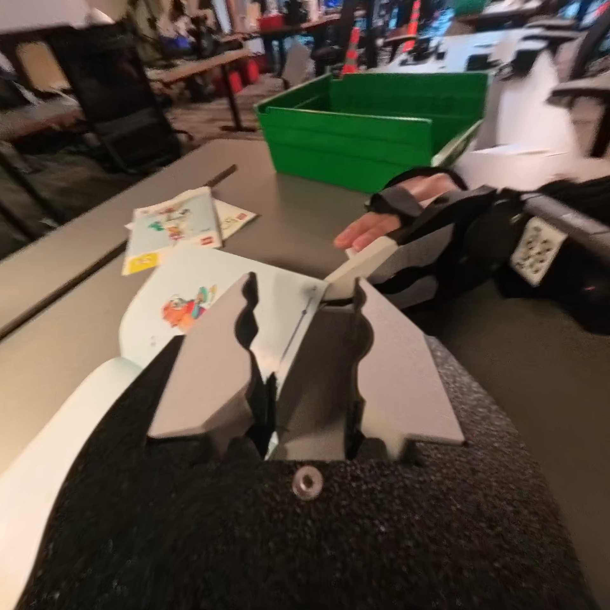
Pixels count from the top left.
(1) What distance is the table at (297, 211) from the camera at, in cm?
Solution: 37.8 cm
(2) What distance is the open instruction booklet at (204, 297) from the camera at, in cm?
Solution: 20.0 cm
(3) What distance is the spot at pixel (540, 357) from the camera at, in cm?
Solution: 20.1 cm
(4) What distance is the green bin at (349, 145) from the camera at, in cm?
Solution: 34.7 cm
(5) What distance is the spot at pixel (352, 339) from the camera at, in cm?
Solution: 23.0 cm
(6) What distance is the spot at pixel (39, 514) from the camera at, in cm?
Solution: 16.7 cm
